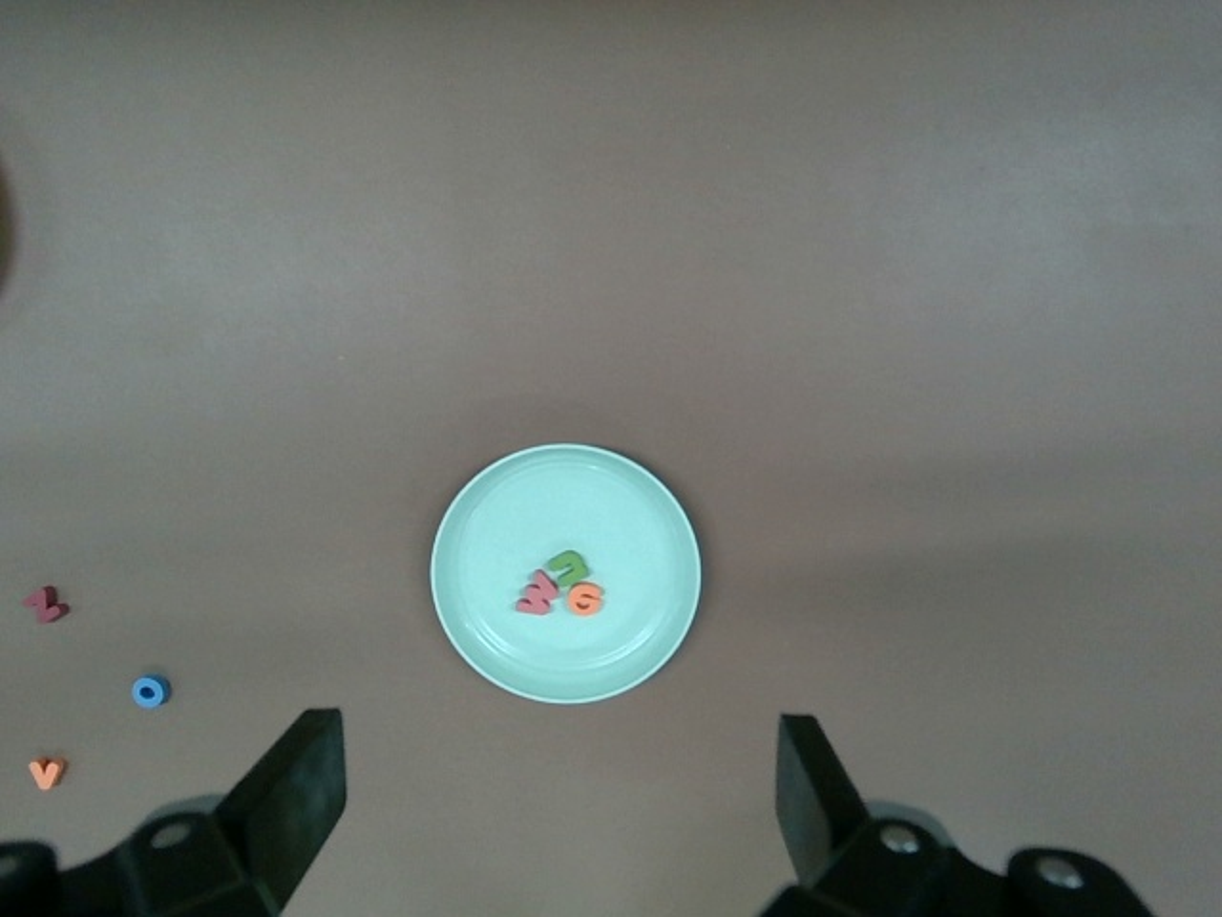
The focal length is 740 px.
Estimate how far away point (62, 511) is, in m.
0.563
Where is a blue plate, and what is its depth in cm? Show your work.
Pixel: (545, 501)
Opposite edges: (432, 574), (699, 574)
Span in the image = 699 − 432 = 267 px
True span ≈ 19.6 cm
Distance from the camera = focal length × true span / span in the image = 740 × 19.6 / 267 = 54.3 cm
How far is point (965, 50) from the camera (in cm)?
50.6
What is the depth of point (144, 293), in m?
0.537
